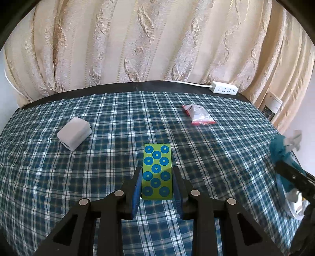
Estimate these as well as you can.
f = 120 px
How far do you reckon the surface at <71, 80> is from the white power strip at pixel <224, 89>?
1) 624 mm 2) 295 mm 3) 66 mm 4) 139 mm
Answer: 1
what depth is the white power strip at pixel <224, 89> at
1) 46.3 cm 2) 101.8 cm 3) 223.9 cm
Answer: 1
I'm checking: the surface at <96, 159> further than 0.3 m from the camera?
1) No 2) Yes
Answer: 1
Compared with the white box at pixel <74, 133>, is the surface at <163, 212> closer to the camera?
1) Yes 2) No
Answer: 1
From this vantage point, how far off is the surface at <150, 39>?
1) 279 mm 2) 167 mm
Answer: 1
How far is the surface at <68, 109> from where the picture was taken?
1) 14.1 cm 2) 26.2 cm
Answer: 2
